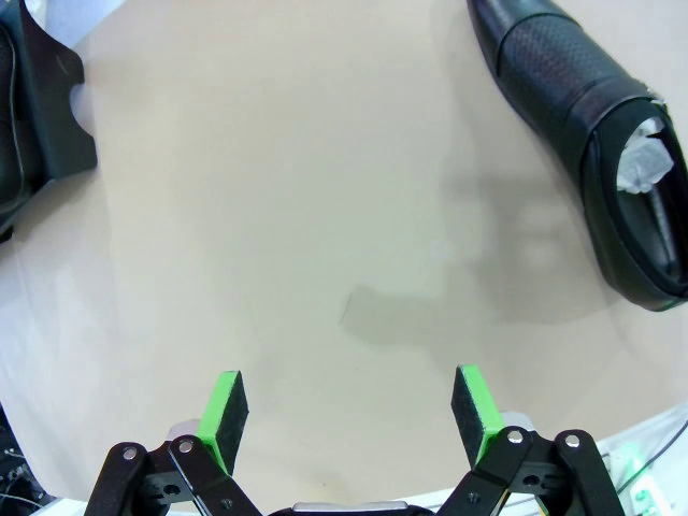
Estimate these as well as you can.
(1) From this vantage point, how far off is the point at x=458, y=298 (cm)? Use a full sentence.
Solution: The estimated depth of the point at x=458, y=298 from the camera is 28.0 cm.
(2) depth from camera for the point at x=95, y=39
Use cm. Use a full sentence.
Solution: The distance from the camera to the point at x=95, y=39 is 34.6 cm.
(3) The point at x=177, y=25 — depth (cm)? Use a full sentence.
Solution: Along the camera's viewing axis, the point at x=177, y=25 is 31.7 cm out.
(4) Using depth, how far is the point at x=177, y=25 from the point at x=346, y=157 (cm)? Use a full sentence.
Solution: Measured in 3D, the distance from the point at x=177, y=25 to the point at x=346, y=157 is 23.6 cm.
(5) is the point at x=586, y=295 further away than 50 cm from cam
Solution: No
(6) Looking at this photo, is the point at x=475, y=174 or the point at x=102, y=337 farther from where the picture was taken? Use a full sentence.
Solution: Measured from the camera, the farther of the point at x=475, y=174 and the point at x=102, y=337 is the point at x=102, y=337.
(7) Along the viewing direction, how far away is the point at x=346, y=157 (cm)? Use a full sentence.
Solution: The distance from the camera to the point at x=346, y=157 comes out to 29.0 cm.
